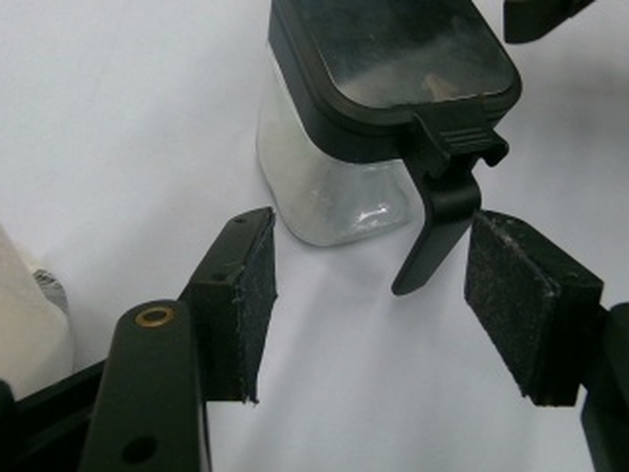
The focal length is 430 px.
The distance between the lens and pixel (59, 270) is 17.1 cm.
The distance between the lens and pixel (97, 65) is 22.0 cm.
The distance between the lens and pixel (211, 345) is 7.7 cm.
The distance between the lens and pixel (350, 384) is 17.1 cm.
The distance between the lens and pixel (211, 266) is 8.1 cm.
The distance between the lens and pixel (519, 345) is 8.0 cm.
